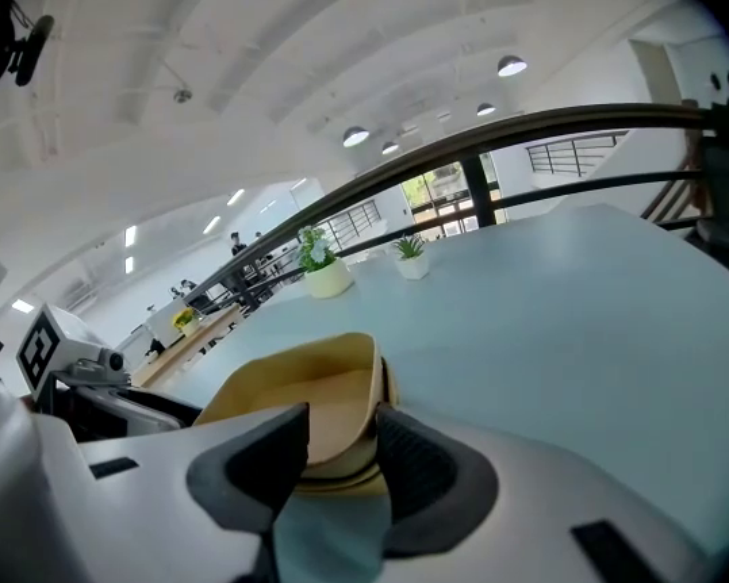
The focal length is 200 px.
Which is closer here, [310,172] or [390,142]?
[310,172]

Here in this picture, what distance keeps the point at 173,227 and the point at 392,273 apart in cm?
607.3

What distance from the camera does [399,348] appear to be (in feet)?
0.814

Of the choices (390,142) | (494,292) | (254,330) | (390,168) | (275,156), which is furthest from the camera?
(390,142)

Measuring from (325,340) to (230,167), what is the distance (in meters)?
3.967

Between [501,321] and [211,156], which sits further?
[211,156]

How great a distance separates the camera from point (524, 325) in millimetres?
194

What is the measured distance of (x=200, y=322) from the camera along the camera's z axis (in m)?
1.159

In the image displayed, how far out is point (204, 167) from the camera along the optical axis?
2335 mm

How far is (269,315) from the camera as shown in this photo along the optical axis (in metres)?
0.600

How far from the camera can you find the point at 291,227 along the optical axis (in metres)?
0.849

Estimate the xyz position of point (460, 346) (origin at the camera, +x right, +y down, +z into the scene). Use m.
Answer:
(0.105, 0.059, 0.209)

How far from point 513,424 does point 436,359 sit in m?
0.100

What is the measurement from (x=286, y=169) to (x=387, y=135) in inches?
129.25

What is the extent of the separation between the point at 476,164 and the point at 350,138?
146.98 inches

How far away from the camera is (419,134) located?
499.7 cm

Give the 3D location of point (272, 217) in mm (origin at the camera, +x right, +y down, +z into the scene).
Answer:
(-2463, -2062, 5093)

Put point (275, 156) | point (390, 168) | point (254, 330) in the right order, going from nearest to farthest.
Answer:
point (254, 330) → point (390, 168) → point (275, 156)

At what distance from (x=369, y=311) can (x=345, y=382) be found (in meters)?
0.215

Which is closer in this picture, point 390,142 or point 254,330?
point 254,330

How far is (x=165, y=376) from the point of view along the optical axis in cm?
69.7

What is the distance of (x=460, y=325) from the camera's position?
0.240 metres

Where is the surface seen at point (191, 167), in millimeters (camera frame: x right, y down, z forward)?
(-2477, -1897, 2157)
